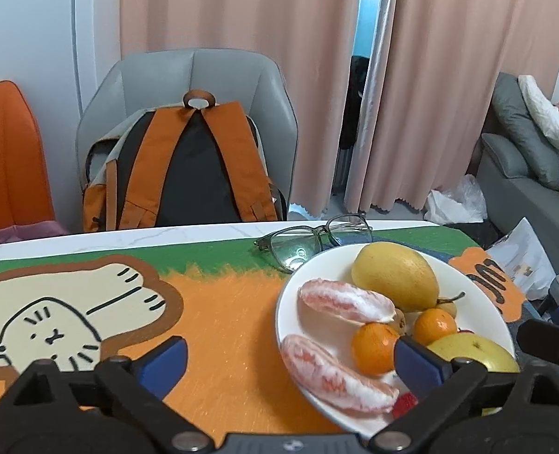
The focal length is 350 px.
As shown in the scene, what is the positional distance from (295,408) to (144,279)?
19.4cm

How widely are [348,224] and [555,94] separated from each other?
2.38 m

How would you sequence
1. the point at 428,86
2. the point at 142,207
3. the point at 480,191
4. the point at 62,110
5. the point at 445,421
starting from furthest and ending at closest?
1. the point at 480,191
2. the point at 428,86
3. the point at 62,110
4. the point at 142,207
5. the point at 445,421

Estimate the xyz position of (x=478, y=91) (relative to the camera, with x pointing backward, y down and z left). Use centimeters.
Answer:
(-154.0, -75.7, -105.6)

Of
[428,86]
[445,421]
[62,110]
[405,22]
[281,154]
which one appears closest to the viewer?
[445,421]

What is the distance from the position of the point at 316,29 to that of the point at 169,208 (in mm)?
1070

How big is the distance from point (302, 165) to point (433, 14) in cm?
96.5

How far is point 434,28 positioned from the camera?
1264mm

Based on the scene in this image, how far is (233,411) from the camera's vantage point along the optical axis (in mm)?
222

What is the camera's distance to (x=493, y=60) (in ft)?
4.74

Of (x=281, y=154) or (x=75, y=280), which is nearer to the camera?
(x=75, y=280)

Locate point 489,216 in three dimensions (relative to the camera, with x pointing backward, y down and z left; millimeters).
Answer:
(-1672, -81, -1166)

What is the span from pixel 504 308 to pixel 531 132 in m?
1.74

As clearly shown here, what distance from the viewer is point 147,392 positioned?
0.251 ft

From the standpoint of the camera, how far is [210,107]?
2.092ft

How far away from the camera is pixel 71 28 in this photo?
0.66 meters

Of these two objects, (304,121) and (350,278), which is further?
(304,121)

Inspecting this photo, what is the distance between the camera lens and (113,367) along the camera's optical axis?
0.09 m

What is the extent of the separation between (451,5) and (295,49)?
785 millimetres

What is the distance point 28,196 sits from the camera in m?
0.72

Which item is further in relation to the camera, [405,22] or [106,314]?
[405,22]

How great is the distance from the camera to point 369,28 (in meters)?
1.35

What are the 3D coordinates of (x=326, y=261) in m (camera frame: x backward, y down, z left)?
(-0.309, 0.031, -0.042)
